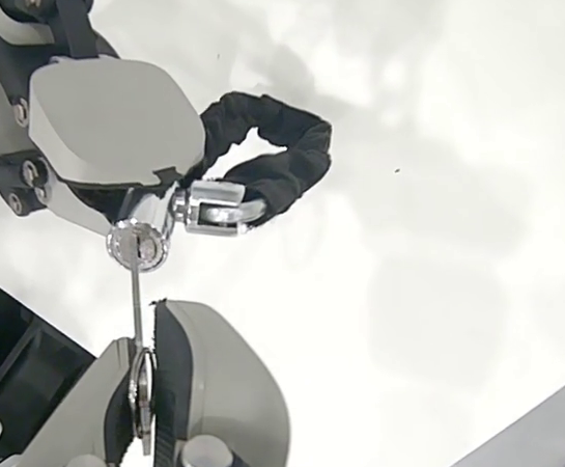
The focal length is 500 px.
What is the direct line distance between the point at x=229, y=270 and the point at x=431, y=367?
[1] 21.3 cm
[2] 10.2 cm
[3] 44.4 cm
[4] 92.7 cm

[1] 21.3 cm

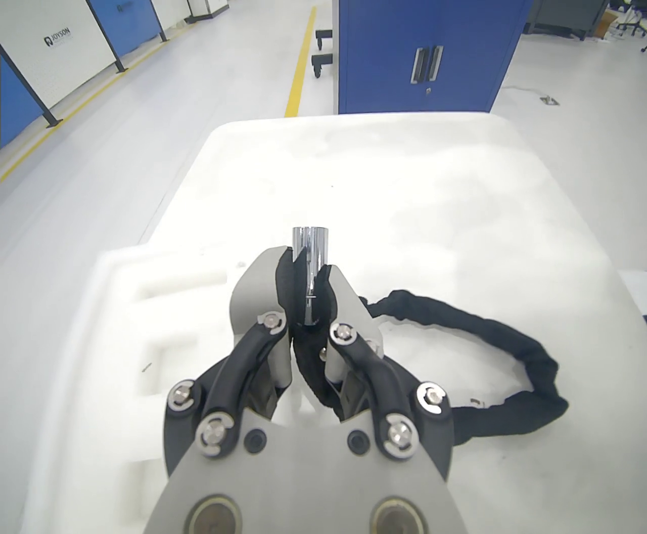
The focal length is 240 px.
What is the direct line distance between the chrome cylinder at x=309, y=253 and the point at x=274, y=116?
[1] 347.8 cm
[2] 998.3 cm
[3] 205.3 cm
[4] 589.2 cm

[3] 205.3 cm

